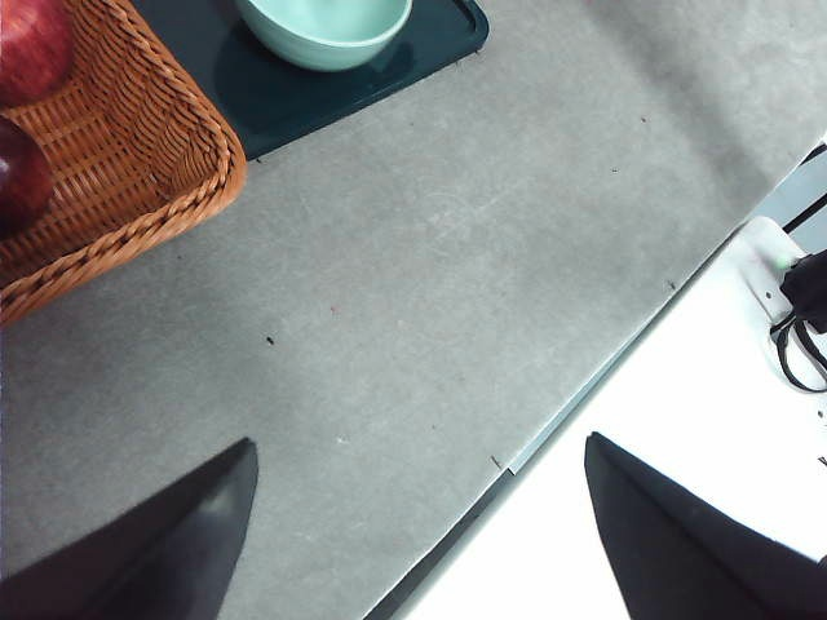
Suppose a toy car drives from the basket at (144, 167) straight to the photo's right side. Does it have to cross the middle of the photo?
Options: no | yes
yes
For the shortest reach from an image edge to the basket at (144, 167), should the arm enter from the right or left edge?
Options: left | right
left
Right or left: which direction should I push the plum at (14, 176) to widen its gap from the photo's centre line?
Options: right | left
left
